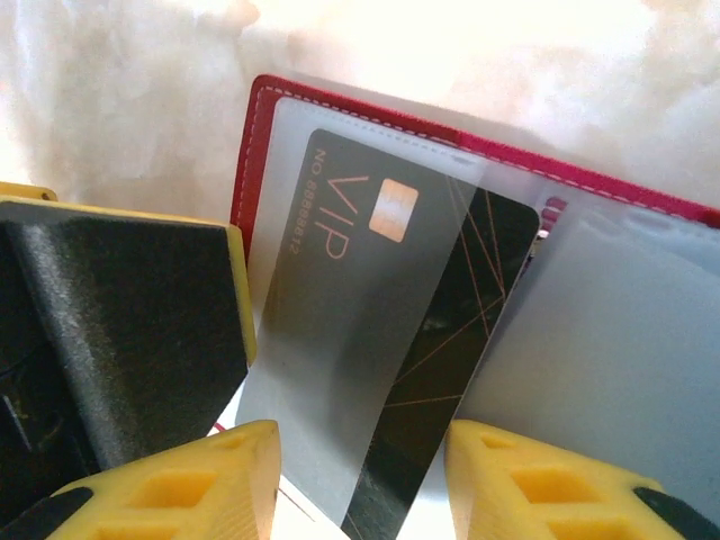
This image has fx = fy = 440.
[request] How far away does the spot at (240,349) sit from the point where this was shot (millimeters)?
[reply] 101 mm.
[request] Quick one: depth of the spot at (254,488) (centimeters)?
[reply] 7.5 cm.
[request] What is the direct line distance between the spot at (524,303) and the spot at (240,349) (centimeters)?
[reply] 6.2 cm.
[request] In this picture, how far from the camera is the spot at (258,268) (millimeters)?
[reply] 120 mm.
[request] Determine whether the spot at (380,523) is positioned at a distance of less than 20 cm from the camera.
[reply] Yes.
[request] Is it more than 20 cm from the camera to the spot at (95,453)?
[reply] No.
